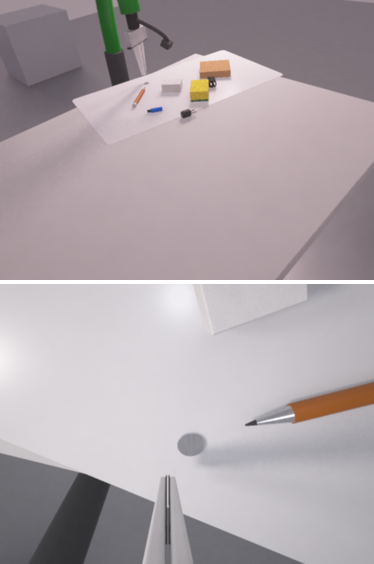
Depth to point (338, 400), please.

Approximately 14.8 cm.

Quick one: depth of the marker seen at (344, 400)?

Approximately 14.7 cm.

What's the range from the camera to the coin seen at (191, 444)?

Approximately 17.0 cm.

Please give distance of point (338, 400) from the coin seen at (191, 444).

Approximately 10.0 cm.

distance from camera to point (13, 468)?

Approximately 112.3 cm.

